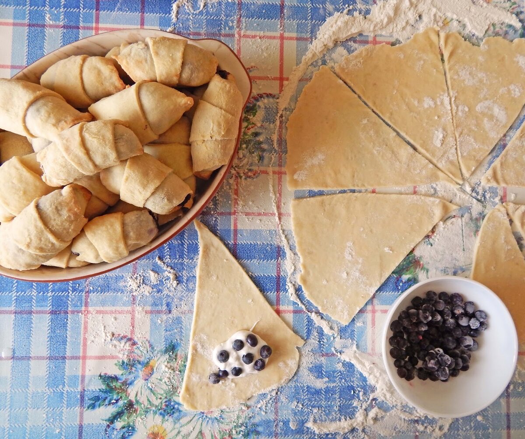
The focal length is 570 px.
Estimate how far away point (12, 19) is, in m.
0.471
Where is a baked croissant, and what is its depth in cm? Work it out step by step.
Pixel: (144, 108)
Opposite edges: (89, 110), (192, 104)
Apparent size = √((192 − 89)² + (110 − 104)²) = 103 px
Real size ≈ 7.0 cm
Depth = focal length × real size ÷ apparent size = 570 × 7.0 ÷ 103 = 38.7 cm
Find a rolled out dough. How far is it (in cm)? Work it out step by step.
Pixel: (223, 321)
Opposite edges: (201, 223), (240, 402)
Apparent size = √((240 − 201)² + (402 − 223)²) = 183 px
Real size ≈ 15.5 cm
Depth = focal length × real size ÷ apparent size = 570 × 15.5 ÷ 183 = 48.3 cm
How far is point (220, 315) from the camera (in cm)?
48.3
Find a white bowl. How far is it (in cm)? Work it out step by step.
Pixel: (481, 360)
Opposite edges: (446, 416), (477, 282)
Apparent size = √((477 − 446)² + (416 − 282)²) = 138 px
Real size ≈ 11.5 cm
Depth = focal length × real size ÷ apparent size = 570 × 11.5 ÷ 138 = 47.5 cm
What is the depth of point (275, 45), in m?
0.487
